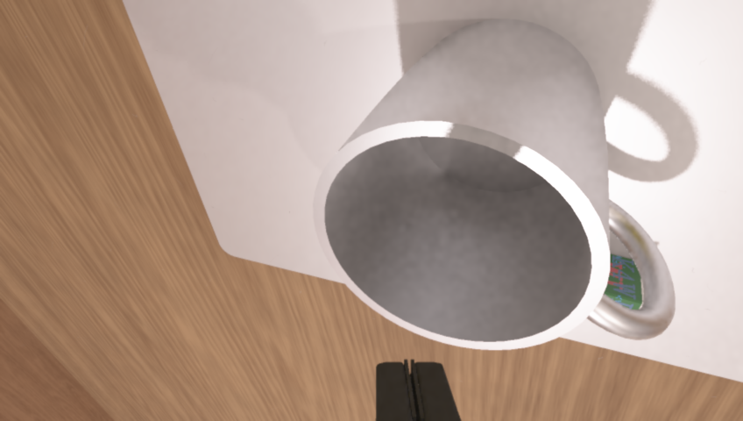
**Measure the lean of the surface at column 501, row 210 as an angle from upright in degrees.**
Approx. 3 deg

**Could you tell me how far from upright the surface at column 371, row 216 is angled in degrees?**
Approx. 1 deg

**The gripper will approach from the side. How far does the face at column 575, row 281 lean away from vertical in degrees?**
Approx. 0 deg

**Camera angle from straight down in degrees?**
Approx. 45 deg

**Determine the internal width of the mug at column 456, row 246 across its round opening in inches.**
Approx. 3.2 inches

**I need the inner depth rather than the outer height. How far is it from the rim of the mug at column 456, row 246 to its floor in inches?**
Approx. 3.5 inches

